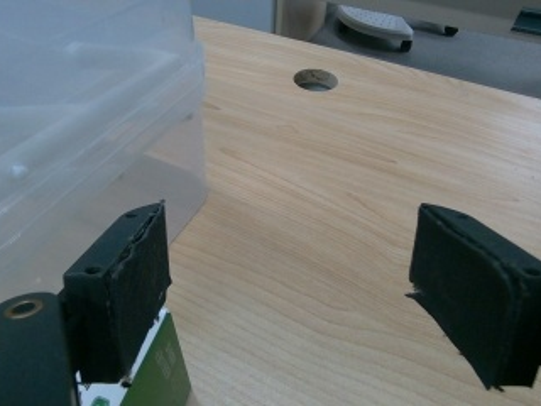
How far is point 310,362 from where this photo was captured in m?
0.207

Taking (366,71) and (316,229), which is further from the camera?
(366,71)

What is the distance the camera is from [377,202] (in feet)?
0.965

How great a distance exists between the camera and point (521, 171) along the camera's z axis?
0.327 metres

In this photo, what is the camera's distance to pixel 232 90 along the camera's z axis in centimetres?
39.9

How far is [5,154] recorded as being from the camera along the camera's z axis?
0.131m

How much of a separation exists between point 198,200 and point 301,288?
0.333 ft

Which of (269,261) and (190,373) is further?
(269,261)

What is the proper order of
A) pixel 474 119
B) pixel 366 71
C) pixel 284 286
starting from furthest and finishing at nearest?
pixel 366 71, pixel 474 119, pixel 284 286

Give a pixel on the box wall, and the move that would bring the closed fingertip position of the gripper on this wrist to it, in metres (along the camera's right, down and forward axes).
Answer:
[27, 127], offset (-0.099, -0.036, 0.026)

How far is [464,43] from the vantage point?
191.7 cm

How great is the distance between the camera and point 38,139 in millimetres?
138

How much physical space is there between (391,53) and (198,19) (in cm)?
151.7

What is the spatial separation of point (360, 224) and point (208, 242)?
11.3cm

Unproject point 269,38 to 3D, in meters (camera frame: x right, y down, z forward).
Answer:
(-0.002, -0.221, 0.491)

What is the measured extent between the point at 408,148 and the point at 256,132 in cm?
14.1

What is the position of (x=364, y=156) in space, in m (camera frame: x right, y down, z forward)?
(0.083, -0.041, 0.331)

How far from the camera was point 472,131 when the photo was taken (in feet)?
1.194
